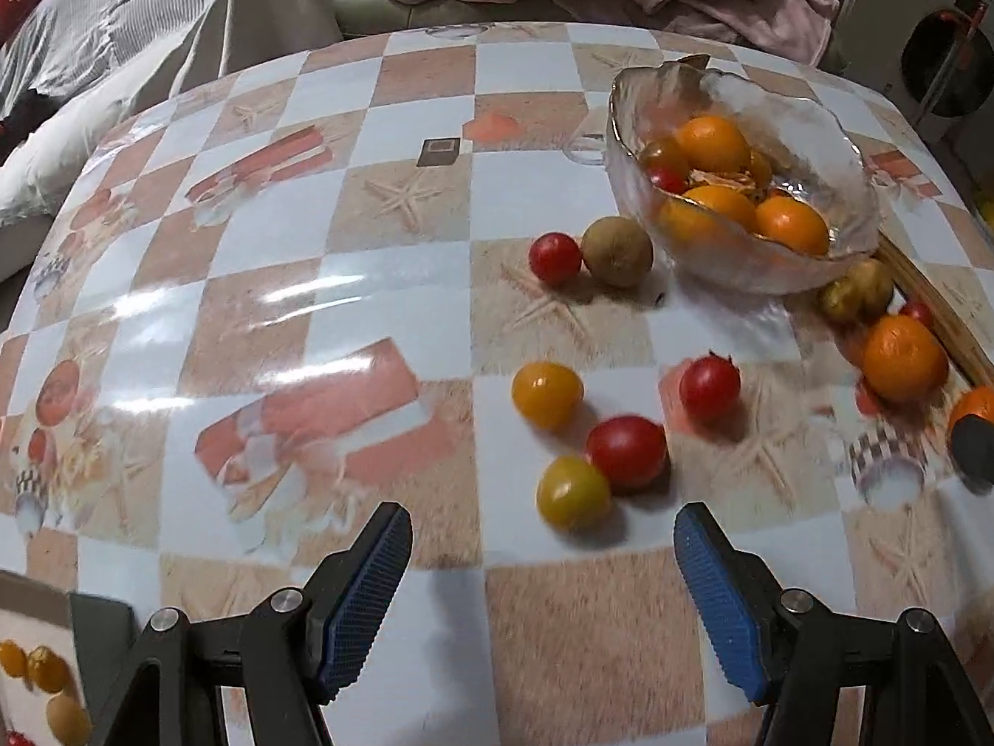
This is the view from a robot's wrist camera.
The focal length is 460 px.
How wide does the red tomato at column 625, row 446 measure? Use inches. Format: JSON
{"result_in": 1.0}
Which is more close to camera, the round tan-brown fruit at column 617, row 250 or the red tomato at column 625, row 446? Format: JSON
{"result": "red tomato"}
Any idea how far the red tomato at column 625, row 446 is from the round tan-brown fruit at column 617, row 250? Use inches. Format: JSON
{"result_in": 2.8}
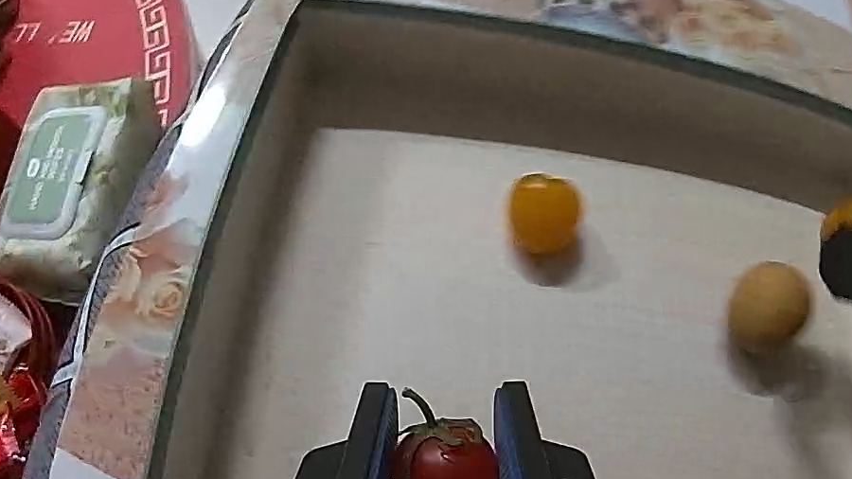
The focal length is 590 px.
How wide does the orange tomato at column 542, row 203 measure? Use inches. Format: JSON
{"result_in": 0.8}
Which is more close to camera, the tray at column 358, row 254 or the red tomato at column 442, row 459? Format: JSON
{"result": "red tomato"}
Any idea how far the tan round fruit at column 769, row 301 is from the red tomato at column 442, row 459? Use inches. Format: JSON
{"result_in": 3.9}
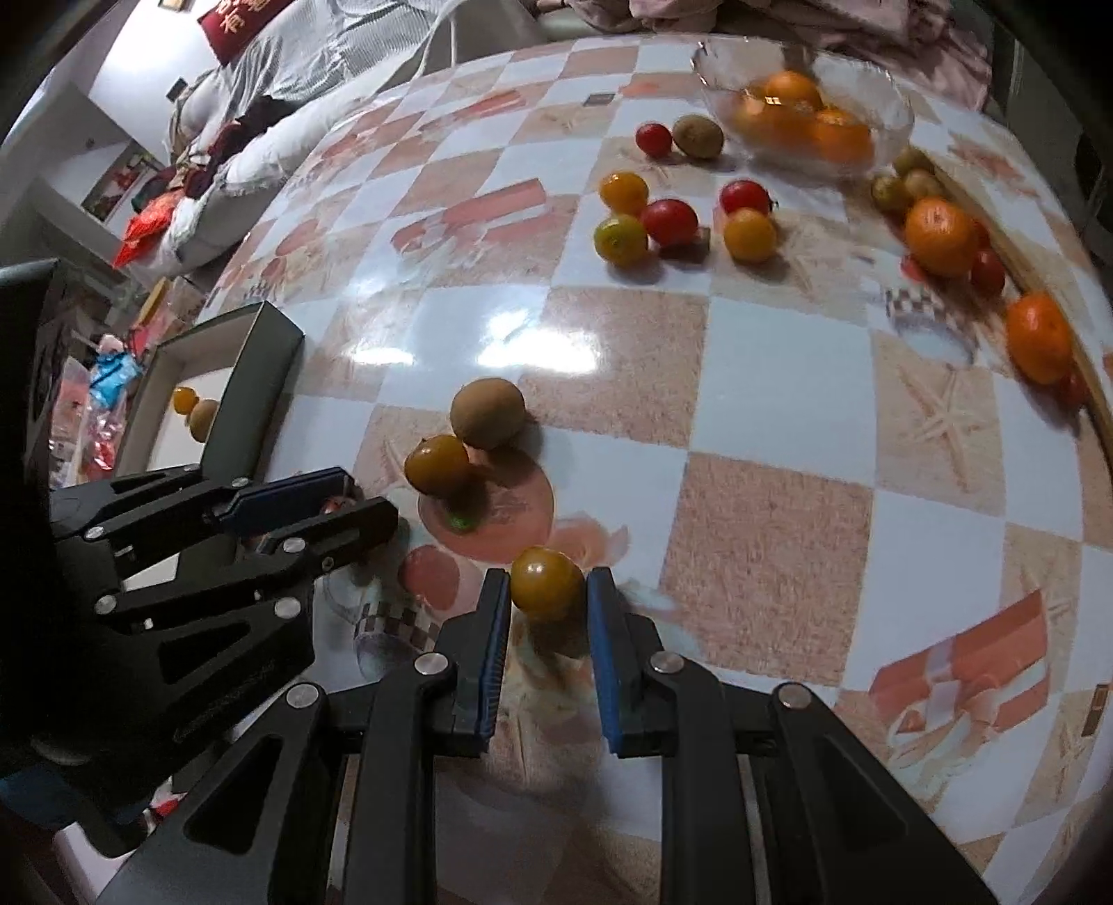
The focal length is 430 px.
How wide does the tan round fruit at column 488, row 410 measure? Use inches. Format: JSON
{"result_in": 1.0}
